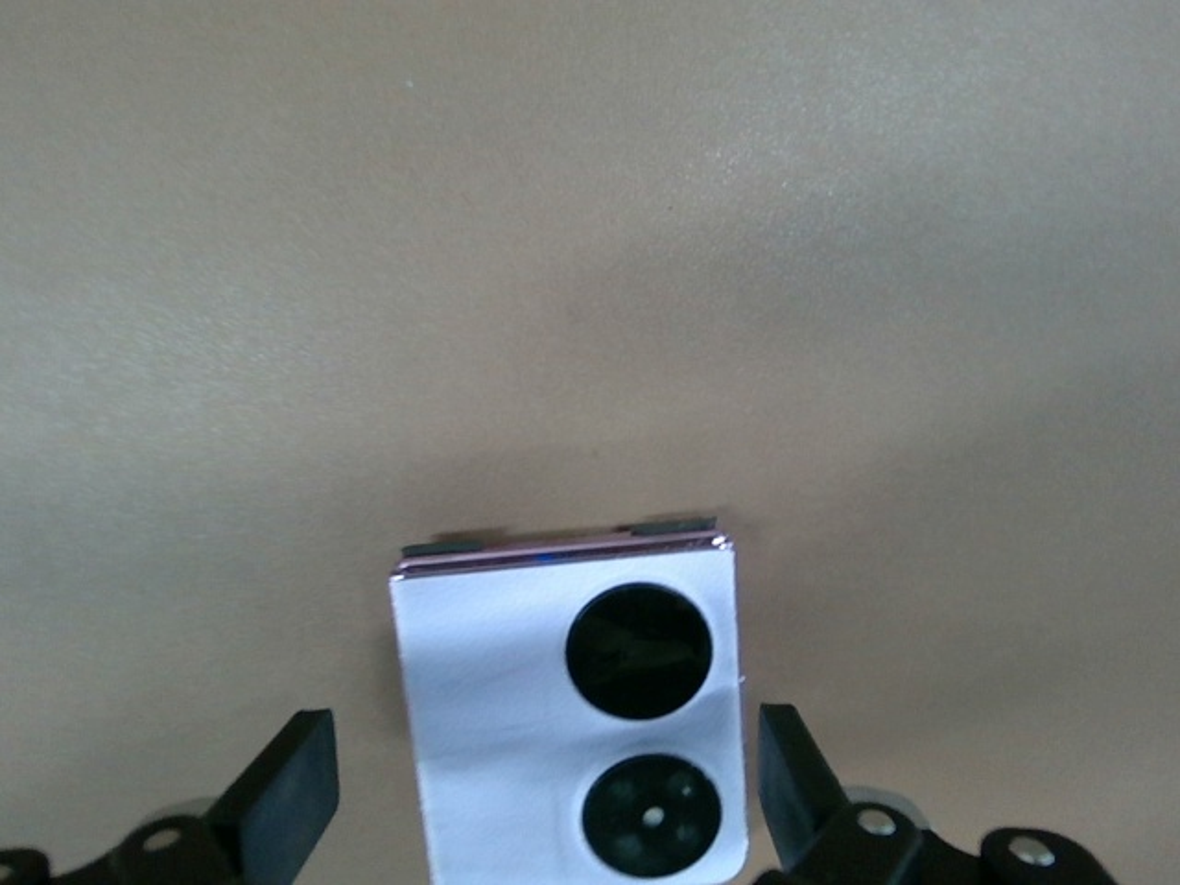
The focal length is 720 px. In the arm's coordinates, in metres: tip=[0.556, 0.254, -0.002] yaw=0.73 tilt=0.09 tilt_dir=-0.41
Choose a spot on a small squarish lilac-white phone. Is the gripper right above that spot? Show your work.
Small squarish lilac-white phone: pixel (554, 710)
Where the gripper would land: (550, 720)
Error right in the image ~ 0.001 m
Error up in the image ~ 0.006 m
Image right, in the arm's axes = (cos(yaw), sin(yaw)) = (cos(0.73), sin(0.73)) = (0.745, 0.667)
Image up, in the arm's axes = (-sin(yaw), cos(yaw)) = (-0.667, 0.745)
Move = error right * image right + error up * image up = 0.001 * (0.745, 0.667) + 0.006 * (-0.667, 0.745) = (-0.003, 0.005) m
New position = tip + move = (0.556, 0.254) + (-0.003, 0.005) = (0.553, 0.259) m
Distance to move = sqrt((-0.003)**2 + 0.005**2) = 0.006 m
Lined up (within 0.02 m)? 0.006 < 0.02, so yes
